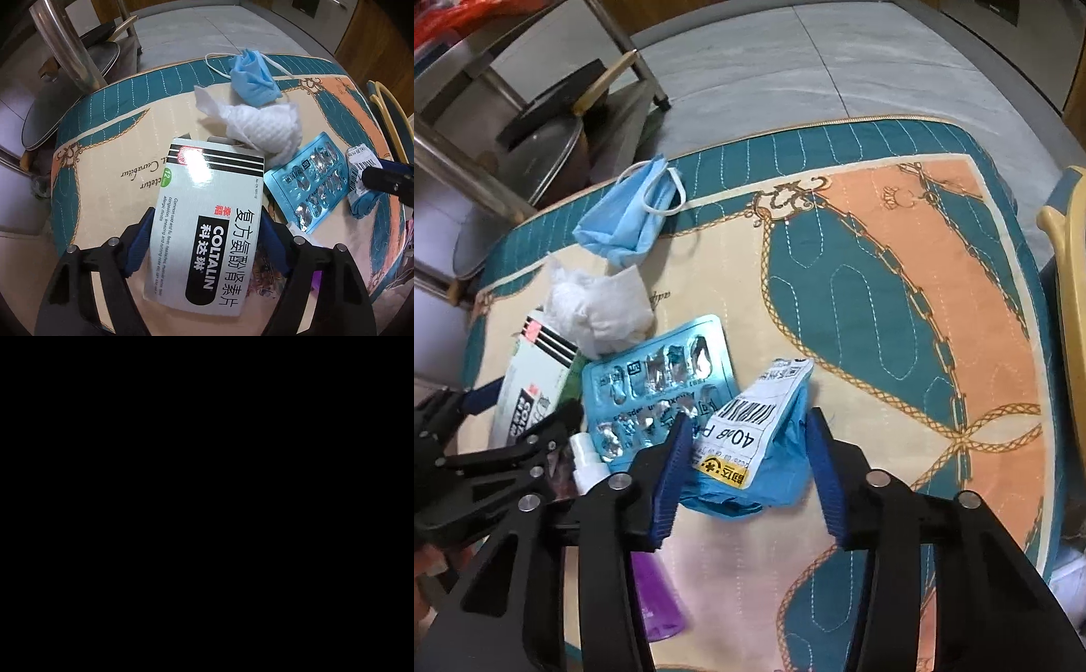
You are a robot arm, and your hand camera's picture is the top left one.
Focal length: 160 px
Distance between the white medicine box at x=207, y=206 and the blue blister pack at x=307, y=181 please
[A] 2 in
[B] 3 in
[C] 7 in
[B] 3 in

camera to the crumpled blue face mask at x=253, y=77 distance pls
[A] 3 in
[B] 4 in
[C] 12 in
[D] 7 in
[B] 4 in

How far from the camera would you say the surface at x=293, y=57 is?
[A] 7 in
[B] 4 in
[A] 7 in

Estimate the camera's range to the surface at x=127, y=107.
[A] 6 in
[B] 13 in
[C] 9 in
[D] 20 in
[A] 6 in

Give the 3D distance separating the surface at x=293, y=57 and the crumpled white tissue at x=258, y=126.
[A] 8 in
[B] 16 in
[A] 8 in

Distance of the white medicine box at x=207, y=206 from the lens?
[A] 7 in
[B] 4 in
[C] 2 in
[B] 4 in

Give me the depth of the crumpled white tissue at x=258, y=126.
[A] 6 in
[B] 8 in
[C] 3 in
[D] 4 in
[D] 4 in

